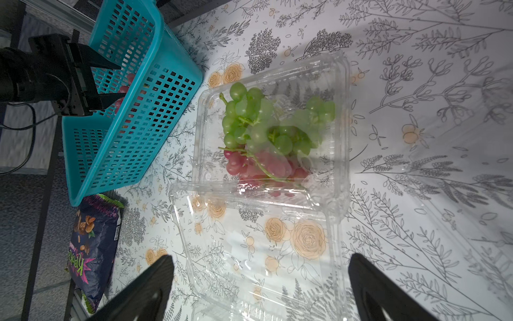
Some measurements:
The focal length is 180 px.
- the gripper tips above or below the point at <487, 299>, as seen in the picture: above
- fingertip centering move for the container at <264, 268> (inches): right by 0 and down by 5
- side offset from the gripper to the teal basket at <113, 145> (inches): left by 9
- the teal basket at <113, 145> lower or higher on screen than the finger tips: higher
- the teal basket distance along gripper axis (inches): 8
